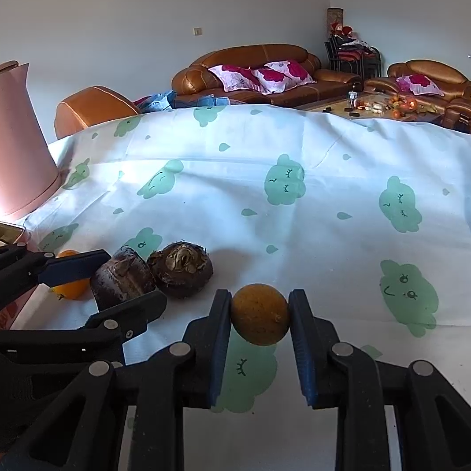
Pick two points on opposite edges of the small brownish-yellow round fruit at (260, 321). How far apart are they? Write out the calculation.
Real span ≈ 2.6 cm
Edges: (260, 283), (260, 345)
Span in the image = 345 - 283 = 62 px
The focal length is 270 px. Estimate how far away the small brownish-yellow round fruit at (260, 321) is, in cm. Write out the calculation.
Depth = focal length · real span / span in the image = 270 · 2.6 / 62 = 11.3 cm
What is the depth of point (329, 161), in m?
0.27
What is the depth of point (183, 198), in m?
0.28
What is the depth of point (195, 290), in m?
0.17
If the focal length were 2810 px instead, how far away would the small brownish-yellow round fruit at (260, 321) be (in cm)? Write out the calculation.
Depth = focal length · real span / span in the image = 2810 · 2.6 / 62 = 117.8 cm
